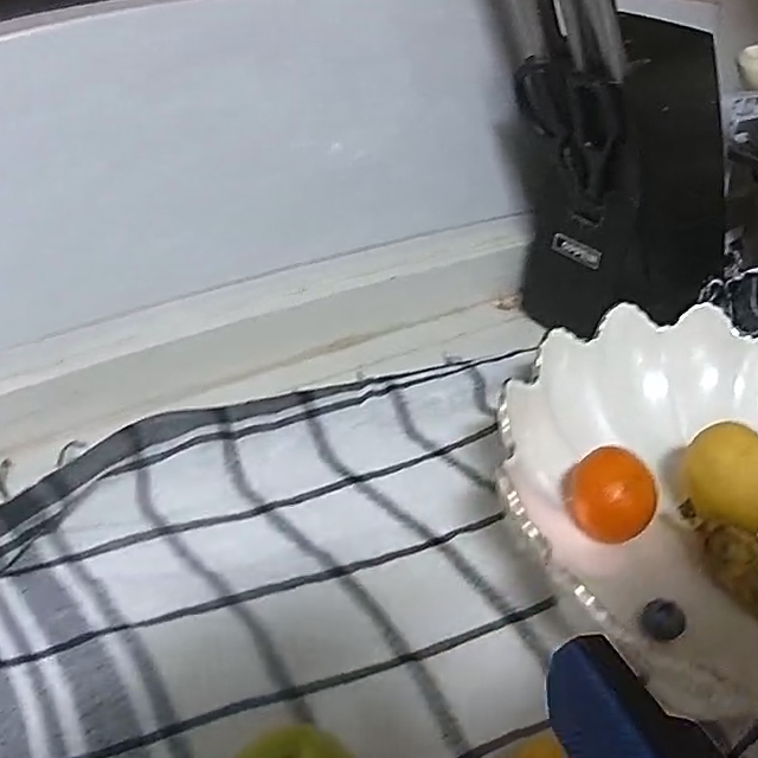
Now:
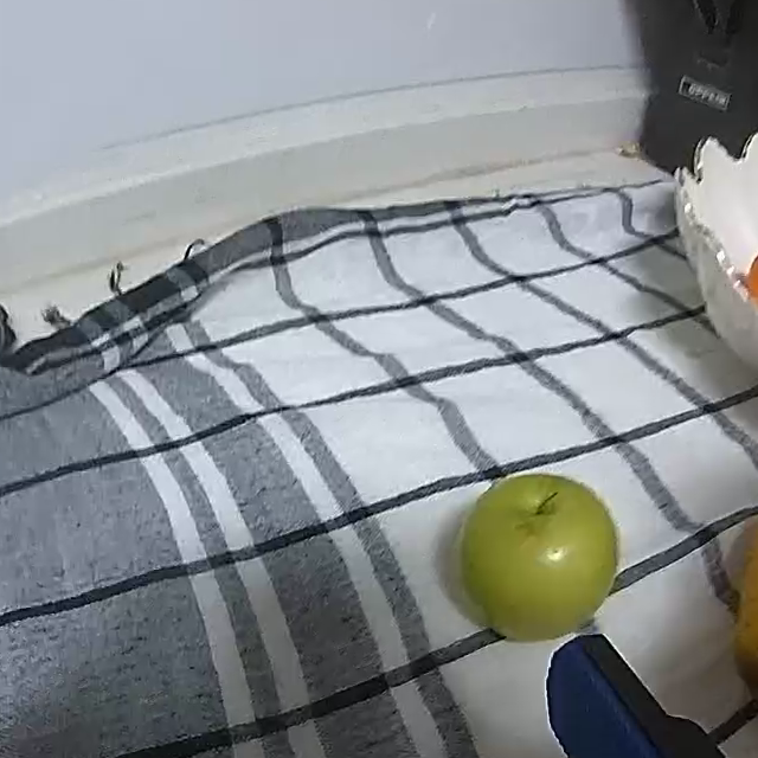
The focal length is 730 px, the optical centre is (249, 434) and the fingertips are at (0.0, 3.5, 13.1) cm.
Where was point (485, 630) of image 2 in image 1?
out of view
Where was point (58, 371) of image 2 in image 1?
out of view
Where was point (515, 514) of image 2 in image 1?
out of view
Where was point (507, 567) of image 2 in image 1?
out of view
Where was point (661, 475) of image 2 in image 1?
[446, 693]
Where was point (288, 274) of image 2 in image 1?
[148, 478]
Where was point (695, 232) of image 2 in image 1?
[511, 449]
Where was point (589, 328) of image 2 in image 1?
[412, 534]
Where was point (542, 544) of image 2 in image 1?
out of view
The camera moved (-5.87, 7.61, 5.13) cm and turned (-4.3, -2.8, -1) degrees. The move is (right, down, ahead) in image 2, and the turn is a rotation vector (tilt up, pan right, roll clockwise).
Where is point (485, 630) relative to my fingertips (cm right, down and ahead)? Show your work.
Same point in image 1: out of view, so can't triangulate
Depth by eye ≈ 21.1 cm
Right of the camera ≈ 7.3 cm
Down from the camera ≈ 6.1 cm
Offset = (right, down, depth) − fingertips = (7.3, 6.1, 21.1) − (0.0, 3.5, 13.1) = (7.3, 2.6, 8.0) cm
If I closed now, would that point be between the fingertips? no
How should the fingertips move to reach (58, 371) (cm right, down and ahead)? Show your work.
Same point in image 1: out of view, so can't triangulate
Depth by eye ≈ 31.3 cm
Right of the camera ≈ -8.4 cm
Down from the camera ≈ -2.8 cm
Offset = (right, down, depth) − fingertips = (-8.4, -2.8, 31.3) − (0.0, 3.5, 13.1) = (-8.4, -6.3, 18.2) cm
If I closed now, would that point be between the fingertips? no
